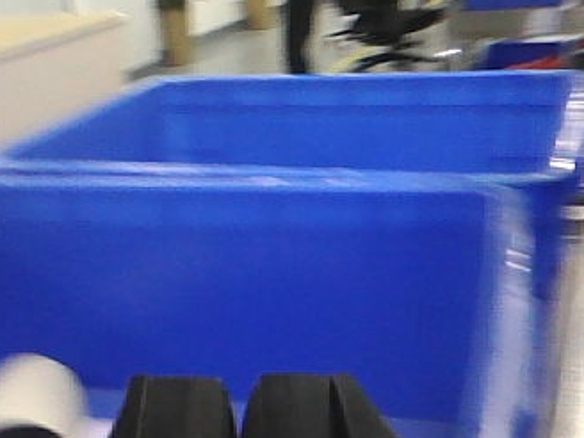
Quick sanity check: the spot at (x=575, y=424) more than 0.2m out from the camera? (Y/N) Y
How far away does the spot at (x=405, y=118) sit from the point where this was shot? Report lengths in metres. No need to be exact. 0.84m
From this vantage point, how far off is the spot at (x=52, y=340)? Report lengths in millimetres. 604mm
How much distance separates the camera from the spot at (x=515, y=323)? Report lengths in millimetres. 372mm
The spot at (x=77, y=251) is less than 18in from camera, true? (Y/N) N
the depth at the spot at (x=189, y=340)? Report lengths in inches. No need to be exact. 23in
